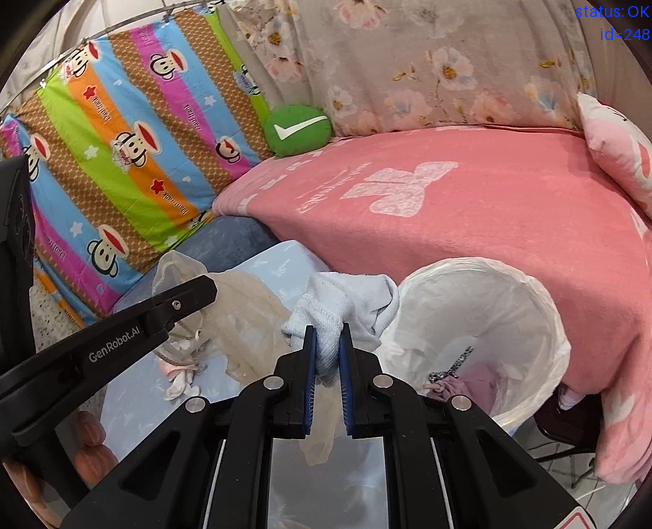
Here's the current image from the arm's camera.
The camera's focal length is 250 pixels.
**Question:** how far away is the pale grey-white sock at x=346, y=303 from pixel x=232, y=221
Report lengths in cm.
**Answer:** 92.3

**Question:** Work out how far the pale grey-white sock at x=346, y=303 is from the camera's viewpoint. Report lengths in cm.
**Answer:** 13.0

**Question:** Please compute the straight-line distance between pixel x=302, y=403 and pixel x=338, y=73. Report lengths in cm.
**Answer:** 119.8

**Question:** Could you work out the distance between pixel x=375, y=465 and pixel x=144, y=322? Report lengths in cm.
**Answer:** 23.9

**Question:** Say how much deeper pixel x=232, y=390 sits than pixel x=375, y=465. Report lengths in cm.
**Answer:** 13.3

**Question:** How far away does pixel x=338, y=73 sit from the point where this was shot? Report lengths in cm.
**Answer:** 84.4

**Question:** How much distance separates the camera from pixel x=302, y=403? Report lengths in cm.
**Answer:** 7.2

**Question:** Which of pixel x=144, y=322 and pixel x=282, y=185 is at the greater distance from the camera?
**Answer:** pixel x=282, y=185

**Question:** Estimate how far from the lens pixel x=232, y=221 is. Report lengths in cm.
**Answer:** 93.6

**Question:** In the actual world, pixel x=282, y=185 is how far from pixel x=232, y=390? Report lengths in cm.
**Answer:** 69.6

